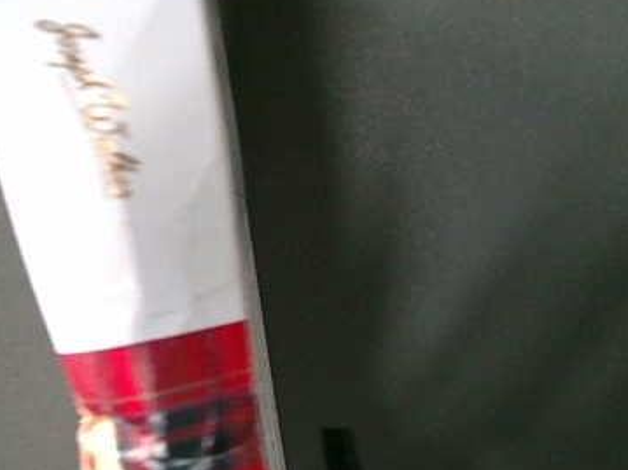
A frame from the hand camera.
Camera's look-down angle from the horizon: 80 degrees
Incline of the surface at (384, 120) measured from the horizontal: 0 degrees
